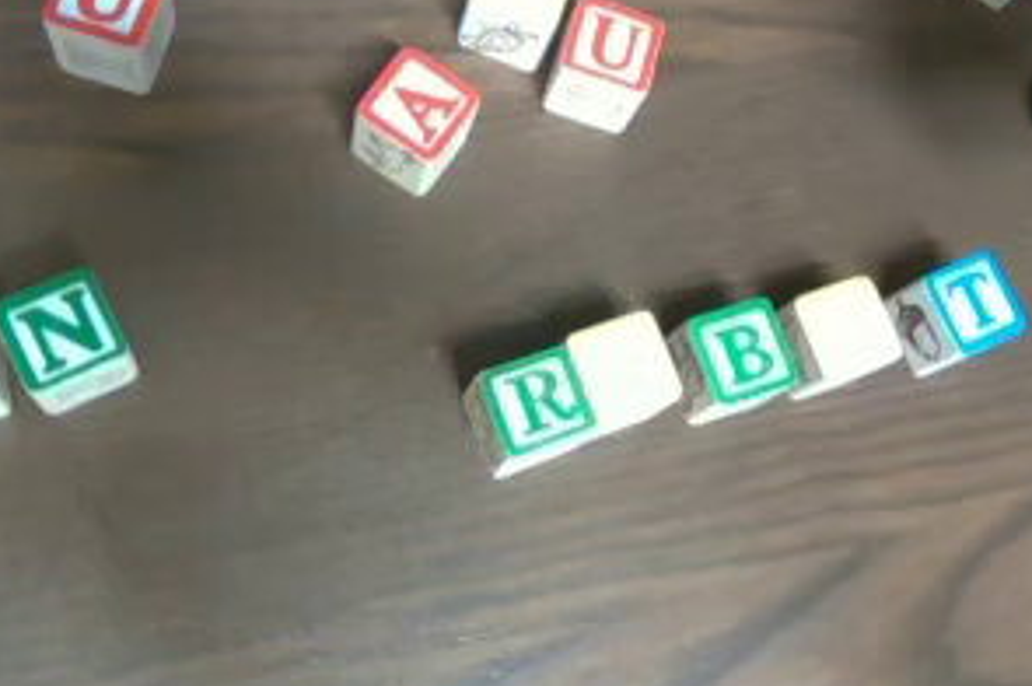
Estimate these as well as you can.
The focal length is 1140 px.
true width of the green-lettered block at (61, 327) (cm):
3.0
